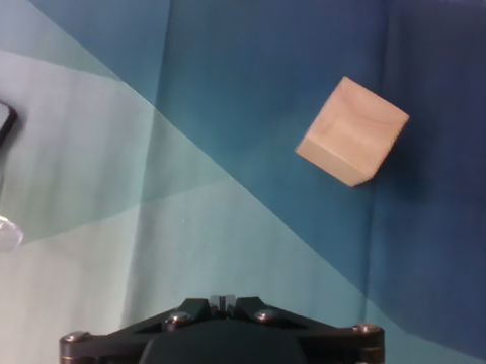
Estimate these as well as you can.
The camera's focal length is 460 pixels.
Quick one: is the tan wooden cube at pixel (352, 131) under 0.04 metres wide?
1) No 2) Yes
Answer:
1) No
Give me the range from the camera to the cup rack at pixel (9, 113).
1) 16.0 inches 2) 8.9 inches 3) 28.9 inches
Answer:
1) 16.0 inches
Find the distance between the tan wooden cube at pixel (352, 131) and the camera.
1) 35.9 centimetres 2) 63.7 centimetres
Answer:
1) 35.9 centimetres
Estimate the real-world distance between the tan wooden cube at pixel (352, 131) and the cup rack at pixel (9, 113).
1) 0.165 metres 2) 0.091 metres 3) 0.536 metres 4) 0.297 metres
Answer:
4) 0.297 metres
